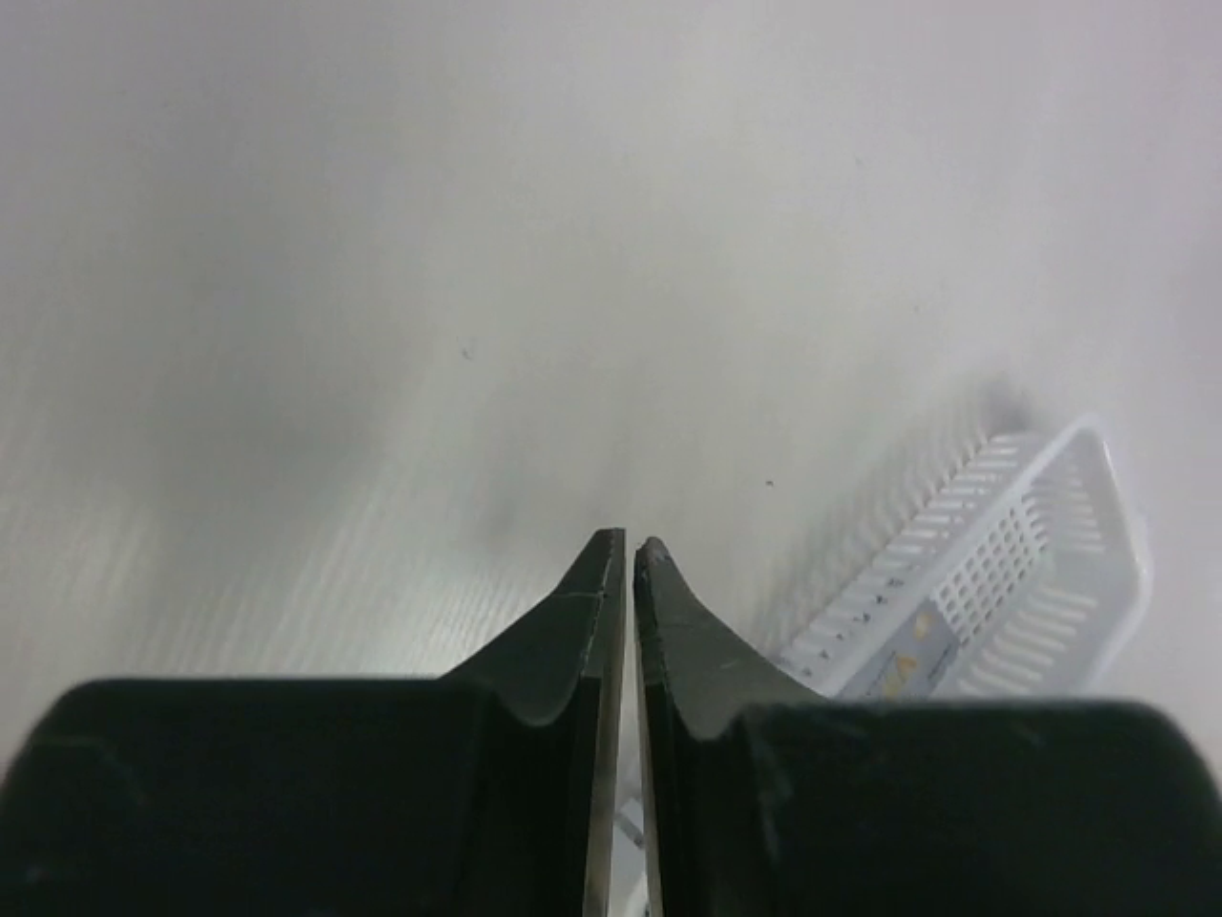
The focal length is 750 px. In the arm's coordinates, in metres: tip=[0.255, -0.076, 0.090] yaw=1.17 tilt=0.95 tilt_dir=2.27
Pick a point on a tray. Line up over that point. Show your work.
Tray: at (1032, 554)
Going straight down, the gripper lands at: (486, 515)
Offset right in the image ≈ 0.265 m
Offset up in the image ≈ -0.038 m
Image right, in the arm's axes = (cos(yaw), sin(yaw)) = (cos(1.17), sin(1.17)) = (0.390, 0.921)
Image up, in the arm's axes = (-sin(yaw), cos(yaw)) = (-0.921, 0.390)
Move = offset right * image right + offset up * image up = 0.265 * (0.390, 0.921) + (-0.038) * (-0.921, 0.390) = (0.138, 0.229) m
New position = tip + move = (0.255, -0.076) + (0.138, 0.229) = (0.393, 0.153) m
Distance to move = sqrt(0.138^2 + 0.229^2) = 0.267 m
Lined up before moving (within 0.02 m)? 0.267 >= 0.02, so no
